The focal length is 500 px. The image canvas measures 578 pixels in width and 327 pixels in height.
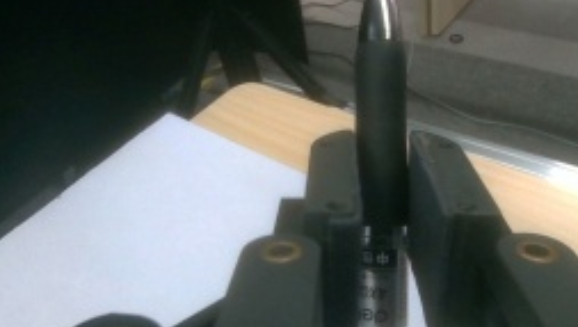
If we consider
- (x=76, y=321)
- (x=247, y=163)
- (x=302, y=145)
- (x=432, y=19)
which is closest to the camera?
(x=76, y=321)

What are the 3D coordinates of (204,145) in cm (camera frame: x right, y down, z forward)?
(-7.3, -1.7, 44.9)

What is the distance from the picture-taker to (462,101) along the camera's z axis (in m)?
1.46

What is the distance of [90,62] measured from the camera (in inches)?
42.71

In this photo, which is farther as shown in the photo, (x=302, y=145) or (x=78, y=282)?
(x=302, y=145)

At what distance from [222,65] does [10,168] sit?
678 millimetres

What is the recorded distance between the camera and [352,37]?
1811 millimetres

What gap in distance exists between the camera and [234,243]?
0.36 metres

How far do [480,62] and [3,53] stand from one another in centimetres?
131.5

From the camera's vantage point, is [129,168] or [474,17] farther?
[474,17]

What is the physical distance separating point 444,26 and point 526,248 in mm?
1852

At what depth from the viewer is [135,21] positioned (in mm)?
1160

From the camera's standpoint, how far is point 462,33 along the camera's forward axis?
67.37 inches

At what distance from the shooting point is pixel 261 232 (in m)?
0.36

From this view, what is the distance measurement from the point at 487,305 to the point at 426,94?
4.977 feet

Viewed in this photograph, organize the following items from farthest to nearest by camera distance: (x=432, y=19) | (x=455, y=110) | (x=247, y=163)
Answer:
1. (x=432, y=19)
2. (x=455, y=110)
3. (x=247, y=163)

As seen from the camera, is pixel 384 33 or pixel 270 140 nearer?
pixel 384 33

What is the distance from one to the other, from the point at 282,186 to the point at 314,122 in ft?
0.35

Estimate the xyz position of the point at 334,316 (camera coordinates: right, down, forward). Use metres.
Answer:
(0.007, 0.022, 0.073)

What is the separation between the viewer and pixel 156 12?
3.963 feet

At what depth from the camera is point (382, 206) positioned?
0.09 metres

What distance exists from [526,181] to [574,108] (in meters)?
1.17

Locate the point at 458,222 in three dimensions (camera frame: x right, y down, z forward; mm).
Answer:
(23, 8, 67)
